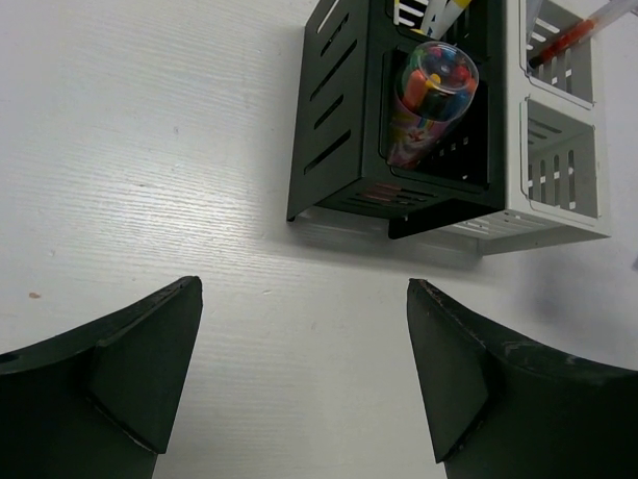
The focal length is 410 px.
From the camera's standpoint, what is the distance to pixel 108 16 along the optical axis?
12.25 inches

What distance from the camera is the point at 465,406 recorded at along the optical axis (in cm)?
8.9

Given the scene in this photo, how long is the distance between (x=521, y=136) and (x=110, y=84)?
30.0cm

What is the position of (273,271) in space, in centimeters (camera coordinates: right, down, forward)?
(-3.7, 2.6, 33.2)

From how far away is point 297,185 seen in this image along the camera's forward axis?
32.8 centimetres

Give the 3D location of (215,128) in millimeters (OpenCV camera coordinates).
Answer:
(-84, -90, 331)

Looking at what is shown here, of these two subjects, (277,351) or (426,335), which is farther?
(277,351)

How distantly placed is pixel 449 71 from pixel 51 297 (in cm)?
28.8

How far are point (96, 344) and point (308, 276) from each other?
262 mm

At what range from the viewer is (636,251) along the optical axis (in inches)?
20.70

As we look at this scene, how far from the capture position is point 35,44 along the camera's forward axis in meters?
0.288

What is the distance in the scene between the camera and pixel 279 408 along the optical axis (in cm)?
31.7

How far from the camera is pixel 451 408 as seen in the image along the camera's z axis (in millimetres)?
99

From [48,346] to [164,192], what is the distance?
24.0 centimetres

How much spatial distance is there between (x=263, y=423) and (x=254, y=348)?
5.7cm

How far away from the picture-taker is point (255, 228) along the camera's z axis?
13.06 inches

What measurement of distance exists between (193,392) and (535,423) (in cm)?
27.8

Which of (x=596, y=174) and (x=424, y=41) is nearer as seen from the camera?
(x=424, y=41)

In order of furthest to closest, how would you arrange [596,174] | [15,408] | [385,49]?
[596,174] > [385,49] > [15,408]

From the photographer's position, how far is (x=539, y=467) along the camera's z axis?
64mm

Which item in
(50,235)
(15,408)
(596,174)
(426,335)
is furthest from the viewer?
(596,174)

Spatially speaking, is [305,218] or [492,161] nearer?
[492,161]

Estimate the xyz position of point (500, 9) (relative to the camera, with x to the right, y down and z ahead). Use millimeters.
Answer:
(130, -164, 291)
